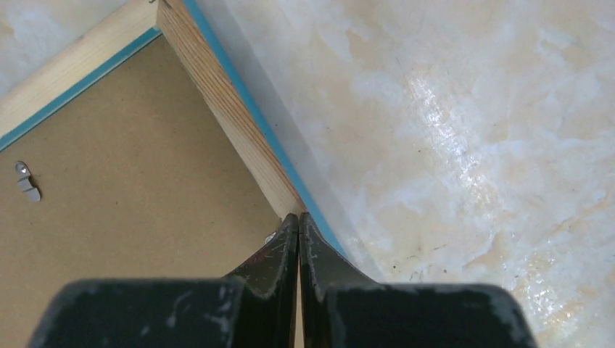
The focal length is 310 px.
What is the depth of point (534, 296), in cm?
17.2
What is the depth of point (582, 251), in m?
0.16
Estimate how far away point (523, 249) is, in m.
0.17
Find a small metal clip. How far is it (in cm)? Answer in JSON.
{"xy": [24, 184], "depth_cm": 17.4}
